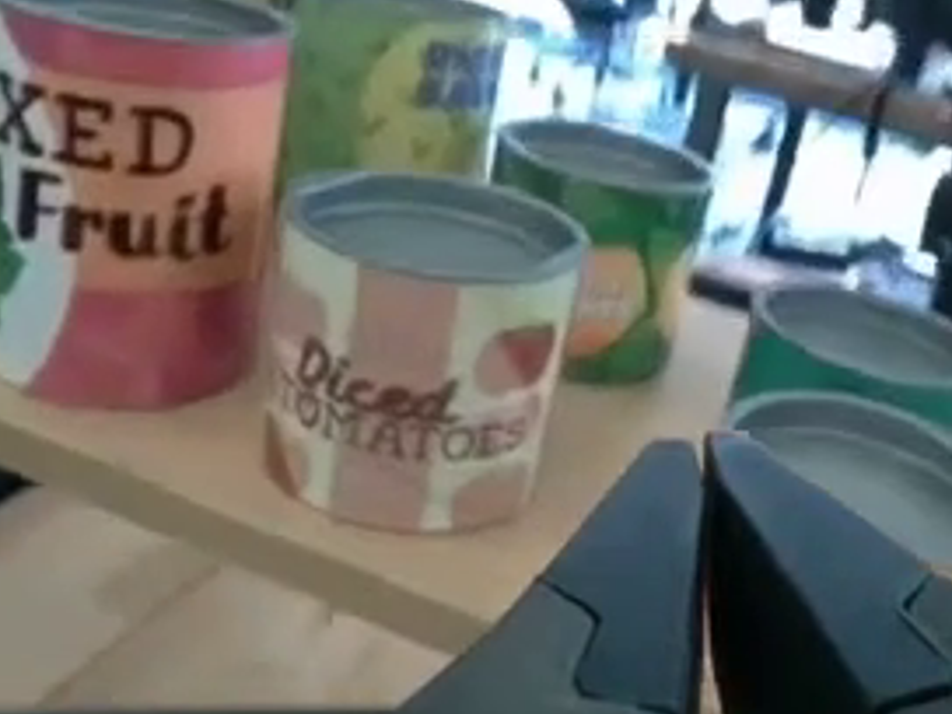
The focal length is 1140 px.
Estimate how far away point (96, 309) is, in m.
0.242
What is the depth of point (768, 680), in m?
0.081
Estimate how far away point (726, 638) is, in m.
0.092
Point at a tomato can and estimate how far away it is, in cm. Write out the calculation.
Position in the image: (414, 351)
Edge pixels: (268, 328), (558, 378)
Span in the image = √((558 - 268)² + (378 - 328)²) = 294 px
True span ≈ 6.0 cm
Depth = focal length × true span / span in the image = 1140 × 6.0 / 294 = 23.3 cm
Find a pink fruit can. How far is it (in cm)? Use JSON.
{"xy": [134, 187], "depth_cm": 23.4}
